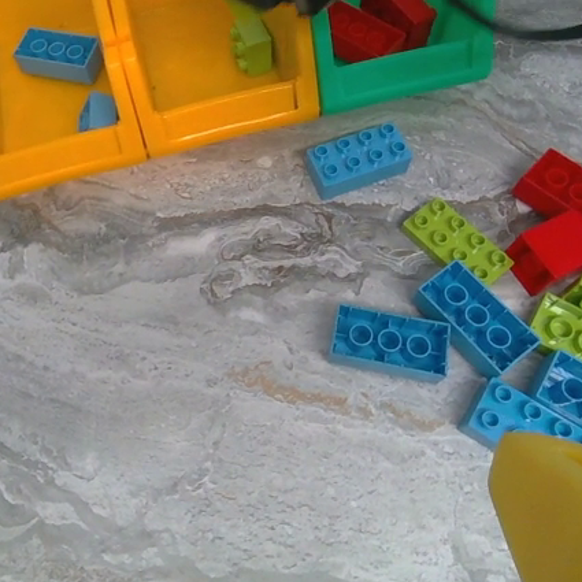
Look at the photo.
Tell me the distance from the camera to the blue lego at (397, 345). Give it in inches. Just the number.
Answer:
12
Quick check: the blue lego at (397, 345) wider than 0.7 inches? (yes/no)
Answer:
Yes
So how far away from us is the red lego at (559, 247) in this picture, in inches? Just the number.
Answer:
12
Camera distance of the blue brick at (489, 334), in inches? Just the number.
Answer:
12
